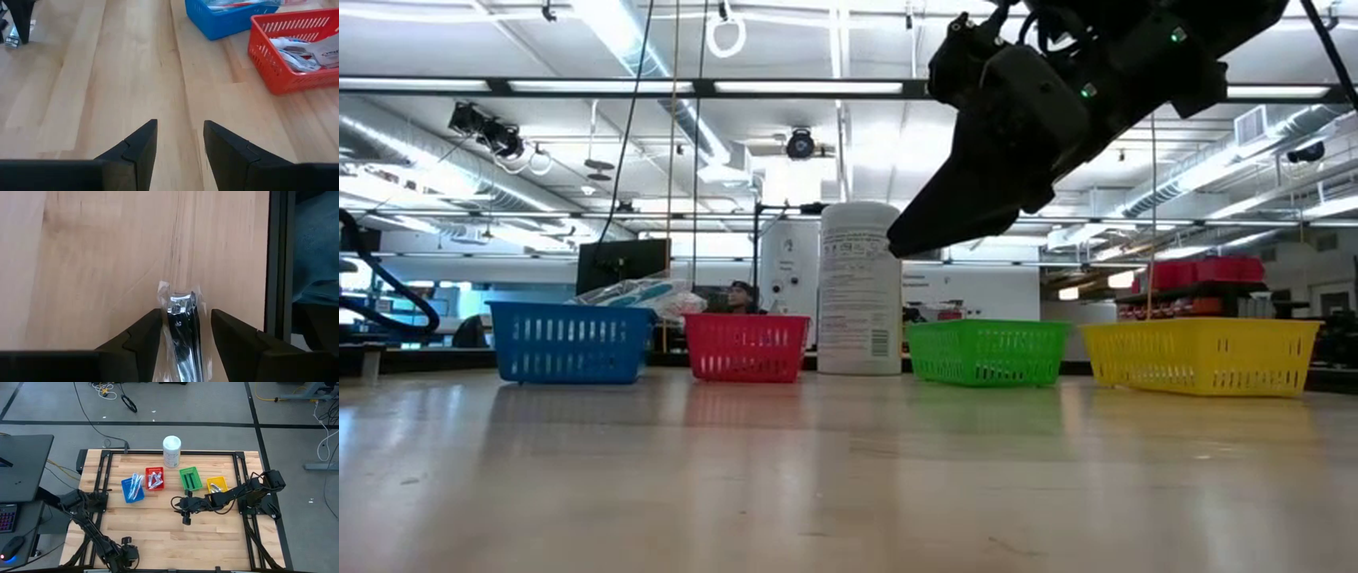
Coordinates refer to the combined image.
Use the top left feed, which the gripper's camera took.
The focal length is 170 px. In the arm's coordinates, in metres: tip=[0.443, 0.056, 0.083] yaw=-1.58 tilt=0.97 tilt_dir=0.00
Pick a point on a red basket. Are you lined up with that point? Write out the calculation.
Red basket: pixel (296, 50)
Where the gripper would land, going straight down: (178, 164)
Error right in the image ≈ 0.172 m
Error up in the image ≈ 0.147 m
Image right, in the arm's axes = (cos(yaw), sin(yaw)) = (cos(-1.58), sin(-1.58)) = (-0.009, -1.000)
Image up, in the arm's axes = (-sin(yaw), cos(yaw)) = (1.000, -0.009)
Move = error right · image right + error up · image up = 0.172 · (-0.009, -1.000) + 0.147 · (1.000, -0.009) = (0.145, -0.173) m
New position = tip + move = (0.443, 0.056) + (0.145, -0.173) = (0.588, -0.117) m
Distance to move = √(0.145² + (-0.173)²) = 0.226 m
Lined up (within 0.02 m)? 0.226 ≥ 0.02, so no
